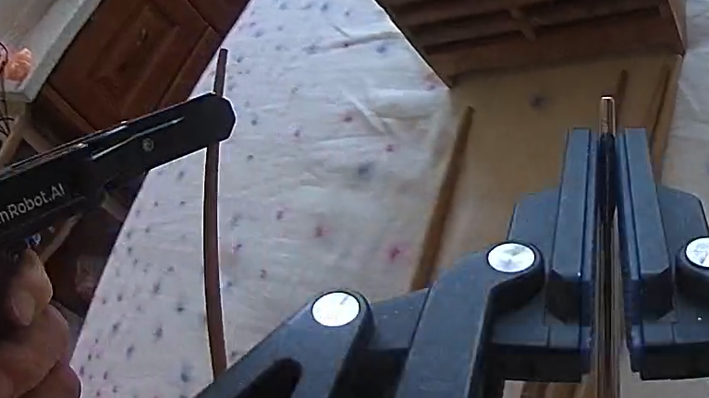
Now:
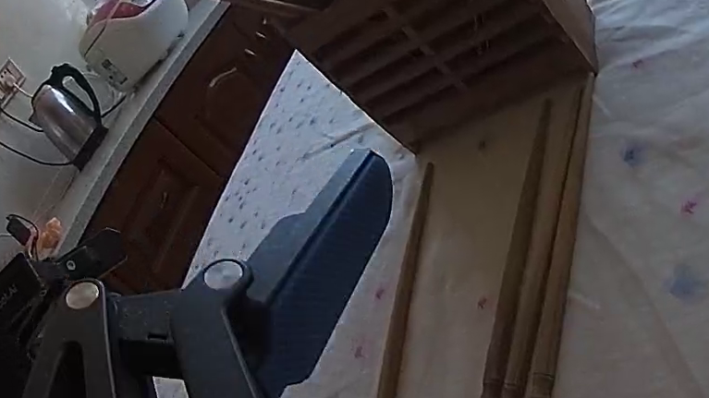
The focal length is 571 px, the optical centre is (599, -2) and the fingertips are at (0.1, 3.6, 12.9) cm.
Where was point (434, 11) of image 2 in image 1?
out of view
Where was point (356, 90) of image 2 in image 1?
[402, 11]
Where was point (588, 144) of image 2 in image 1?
[670, 141]
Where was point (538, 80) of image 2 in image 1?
[618, 46]
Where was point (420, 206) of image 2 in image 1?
[454, 157]
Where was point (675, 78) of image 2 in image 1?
out of view
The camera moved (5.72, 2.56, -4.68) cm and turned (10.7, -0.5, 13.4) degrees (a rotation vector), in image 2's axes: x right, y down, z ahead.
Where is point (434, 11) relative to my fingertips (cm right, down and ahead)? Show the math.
Match in image 1: out of view, so can't triangulate
Depth ≈ 29.0 cm
Right of the camera ≈ -8.6 cm
Down from the camera ≈ 0.7 cm
From the fingertips = (right, down, depth) − fingertips = (-8.6, 0.7, 29.0) − (0.1, 3.6, 12.9) = (-8.7, -2.9, 16.1) cm
Between the fingers? no
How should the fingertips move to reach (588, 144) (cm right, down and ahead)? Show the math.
Match in image 1: (670, 141)
Lens distortion: small
Corrected for the turn = (670, 141) rotated by (-10.7, 0.5, -13.4) degrees = (726, 238)
Disparity in x = 726 − 588 = 138 px
Pixels from centre = 726 − 599 = 127 px
Depth = (focal length × move right − pixels from centre × move ahead) ÷ disparity = (571 × 5.72 − 127 × (-4.68)) ÷ 138 = (3266.12 − (-594.36)) ÷ 138 = 3860.48 ÷ 138 = 28.0 cm
Right of the camera = (x − centre x) × depth ÷ focal length = (588 − 599) × 28.0 ÷ 571 = -0.5 cm
Down from the camera = (y − centre y) × depth ÷ focal length = (144 − (-2)) × 28.0 ÷ 571 = 7.2 cm
From the fingertips = (right, down, depth) − fingertips = (-0.5, 7.2, 28.0) − (0.1, 3.6, 12.9) = (-0.6, 3.6, 15.1) cm
Between the fingers? no
